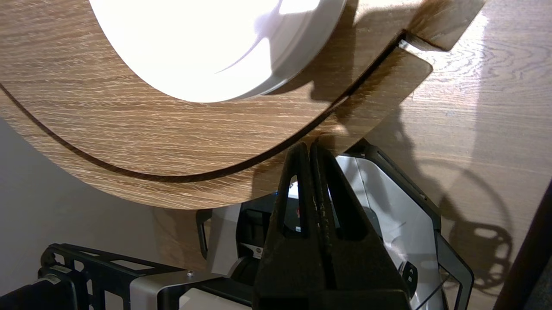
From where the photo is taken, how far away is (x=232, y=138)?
0.156 m

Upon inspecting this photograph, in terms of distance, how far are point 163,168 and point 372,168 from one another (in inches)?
15.59

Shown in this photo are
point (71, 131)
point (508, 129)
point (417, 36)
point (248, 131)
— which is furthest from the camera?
point (508, 129)

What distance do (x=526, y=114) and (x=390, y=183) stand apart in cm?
37.1

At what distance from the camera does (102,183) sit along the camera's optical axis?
8.14 inches

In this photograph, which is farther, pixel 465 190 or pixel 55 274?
pixel 465 190

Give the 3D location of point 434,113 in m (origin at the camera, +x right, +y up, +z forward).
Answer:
(0.374, 0.107, 0.658)

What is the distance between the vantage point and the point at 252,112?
14.4cm

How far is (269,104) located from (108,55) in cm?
10.7

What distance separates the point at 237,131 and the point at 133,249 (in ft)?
3.647

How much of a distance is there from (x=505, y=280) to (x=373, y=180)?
0.529m

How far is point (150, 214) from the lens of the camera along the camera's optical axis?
1.116 metres

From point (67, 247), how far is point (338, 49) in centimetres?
57.6

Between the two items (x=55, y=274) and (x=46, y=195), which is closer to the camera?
(x=55, y=274)

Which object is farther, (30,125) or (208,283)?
(208,283)

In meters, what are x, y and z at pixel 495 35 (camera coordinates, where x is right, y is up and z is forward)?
(0.450, 0.252, 0.567)

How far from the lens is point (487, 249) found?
700mm

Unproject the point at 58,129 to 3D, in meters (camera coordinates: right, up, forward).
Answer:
(-0.169, 0.022, 0.212)

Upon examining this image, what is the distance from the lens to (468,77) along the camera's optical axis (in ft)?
1.997

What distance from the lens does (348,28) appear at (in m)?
0.110

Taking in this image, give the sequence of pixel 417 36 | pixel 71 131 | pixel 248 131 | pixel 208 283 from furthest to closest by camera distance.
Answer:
pixel 208 283 → pixel 71 131 → pixel 248 131 → pixel 417 36

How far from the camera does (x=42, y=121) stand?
0.708ft

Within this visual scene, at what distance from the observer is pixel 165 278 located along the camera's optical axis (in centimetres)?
41.9
